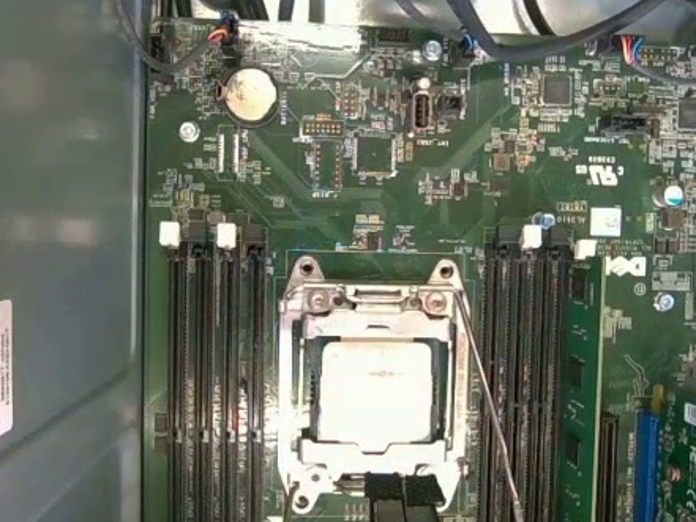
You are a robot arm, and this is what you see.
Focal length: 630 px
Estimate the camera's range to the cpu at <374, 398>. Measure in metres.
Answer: Maybe 0.246 metres.
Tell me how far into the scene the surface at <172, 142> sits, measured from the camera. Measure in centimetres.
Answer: Roughly 24.8 centimetres.
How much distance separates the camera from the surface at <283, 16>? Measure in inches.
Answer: Its depth is about 10.3 inches.
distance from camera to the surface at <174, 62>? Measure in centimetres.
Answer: Looks like 24.5 centimetres.
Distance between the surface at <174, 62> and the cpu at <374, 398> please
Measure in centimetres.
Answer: Around 15.3 centimetres, point to point.
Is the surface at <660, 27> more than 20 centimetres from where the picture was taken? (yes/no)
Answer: yes
